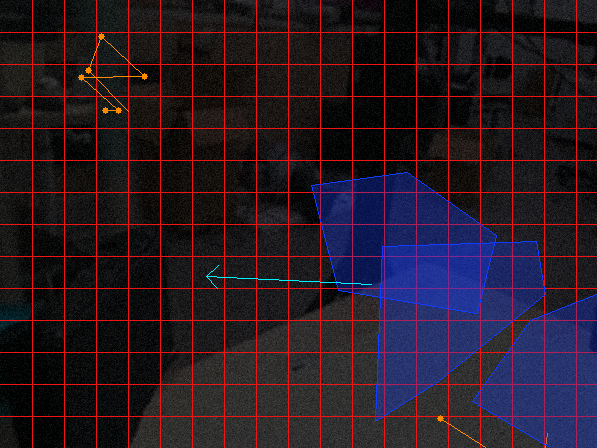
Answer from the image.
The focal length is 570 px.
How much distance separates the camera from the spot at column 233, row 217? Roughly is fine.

Around 2.5 meters.

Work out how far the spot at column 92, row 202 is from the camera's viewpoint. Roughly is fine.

Around 2.6 meters.

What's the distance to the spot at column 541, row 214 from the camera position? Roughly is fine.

Around 3.0 meters.

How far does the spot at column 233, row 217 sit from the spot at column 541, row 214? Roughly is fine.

Around 1.7 meters.

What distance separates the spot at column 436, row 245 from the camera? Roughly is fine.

Around 2.5 meters.

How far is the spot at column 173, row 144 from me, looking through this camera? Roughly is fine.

Around 2.2 meters.

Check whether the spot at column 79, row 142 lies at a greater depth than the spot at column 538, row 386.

Yes.

